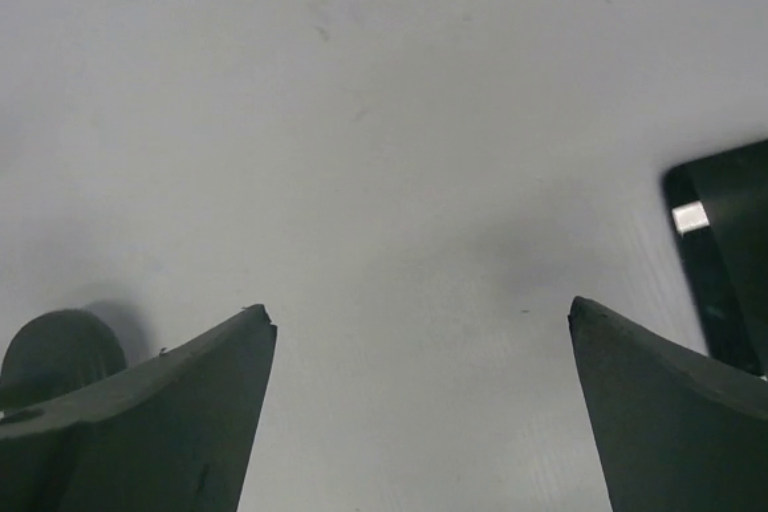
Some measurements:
> Is the slim black phone on the left or right of the gripper as seen in the photo?
right
> how far in front of the tool tip is the slim black phone, along the approach
Measure in centimetres. Round it. Leave out the unit.
8
